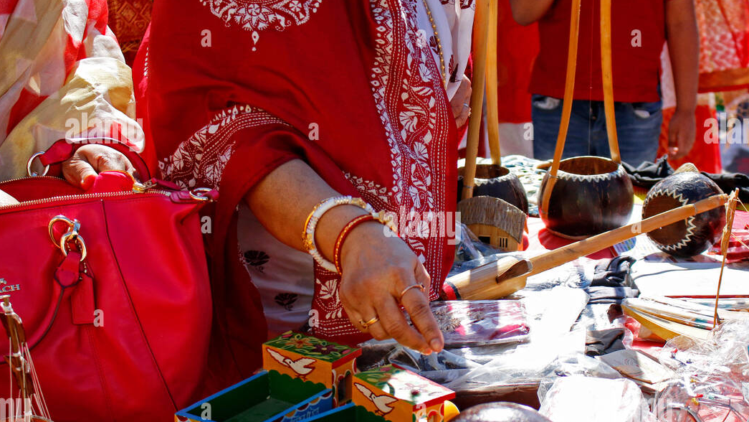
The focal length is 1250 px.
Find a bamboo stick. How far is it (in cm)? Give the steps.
Location: (552, 259)
Edge pixels: (446, 295), (725, 197)
Size in the image = √((725 - 446)² + (295 - 197)²) = 296 px
Physical size ≈ 31.8 cm
Depth = focal length × physical size / size in the image = 1250 × 31.8 / 296 = 134.3 cm
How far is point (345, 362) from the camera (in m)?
1.023
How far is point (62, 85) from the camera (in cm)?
138.0
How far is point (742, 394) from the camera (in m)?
1.103
